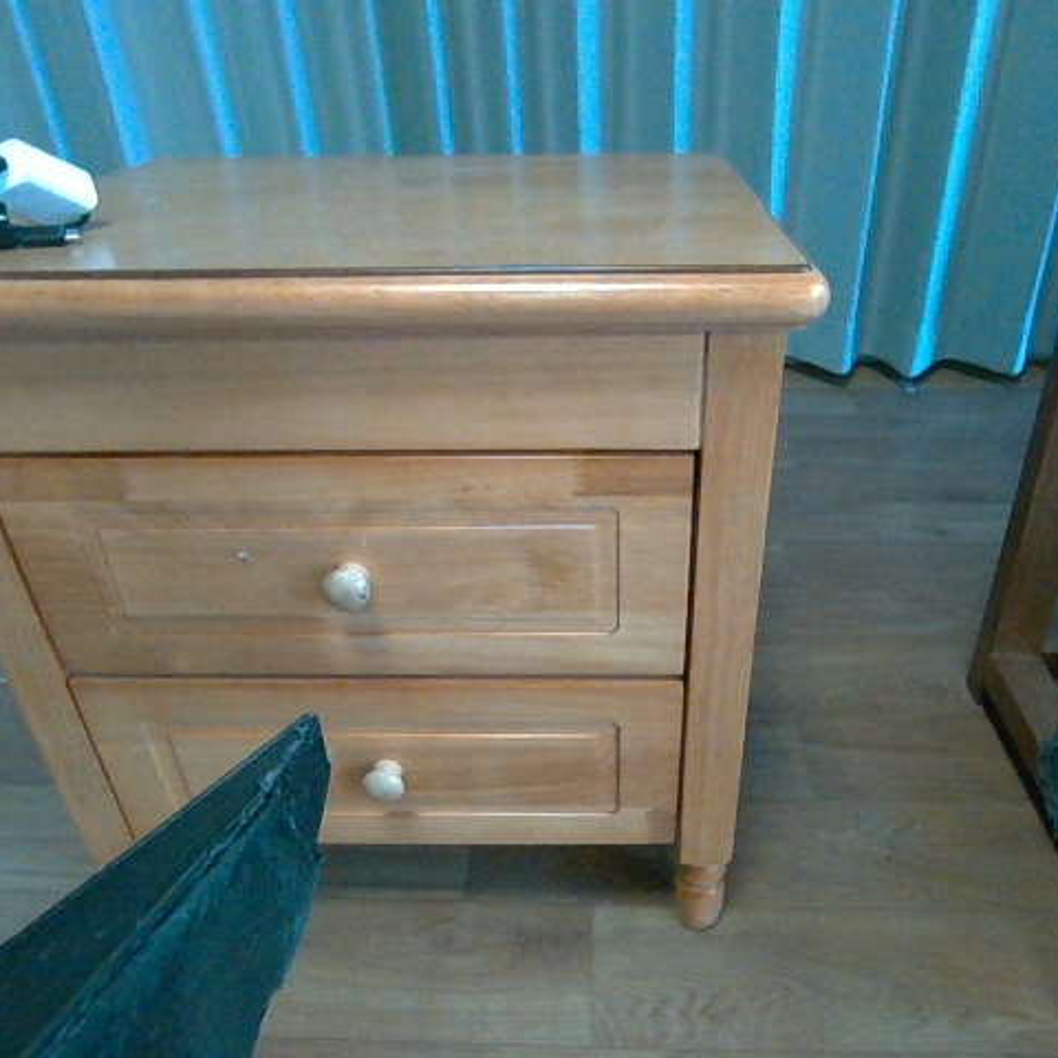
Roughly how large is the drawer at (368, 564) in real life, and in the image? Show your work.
Physical size ≈ 36.7 cm
Edge pixels: (20, 564), (688, 564)
Apparent size = 688 − 20 = 668 px
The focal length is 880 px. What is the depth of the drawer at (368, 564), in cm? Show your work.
Depth = focal length × physical size ÷ apparent size = 880 × 36.7 ÷ 668 = 48.3 cm
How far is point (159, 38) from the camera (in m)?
1.289
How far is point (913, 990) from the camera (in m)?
0.621
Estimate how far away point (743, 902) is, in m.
0.684
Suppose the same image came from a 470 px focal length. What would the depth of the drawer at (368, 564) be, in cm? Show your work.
Depth = focal length × physical size ÷ apparent size = 470 × 36.7 ÷ 668 = 25.8 cm
